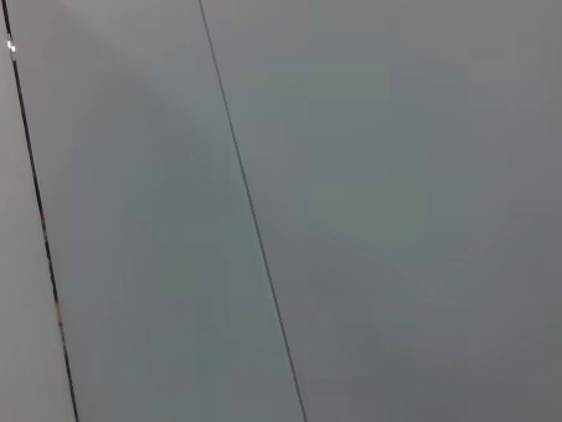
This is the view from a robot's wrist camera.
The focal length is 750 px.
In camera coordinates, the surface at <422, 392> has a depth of 566 millimeters.
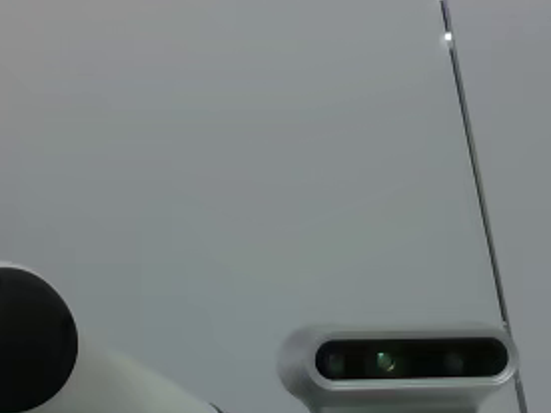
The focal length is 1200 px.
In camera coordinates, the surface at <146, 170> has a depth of 834 millimeters.
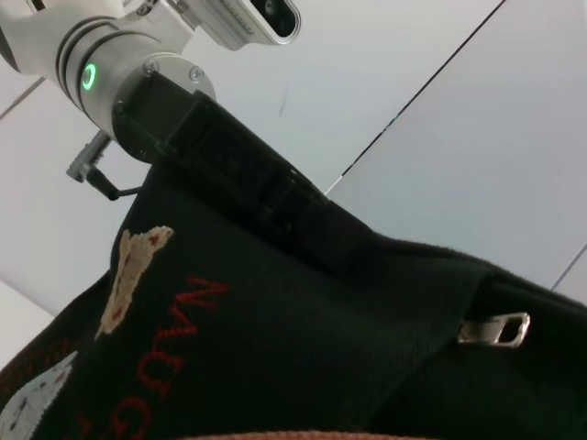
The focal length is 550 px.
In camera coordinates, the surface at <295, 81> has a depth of 789 millimeters.
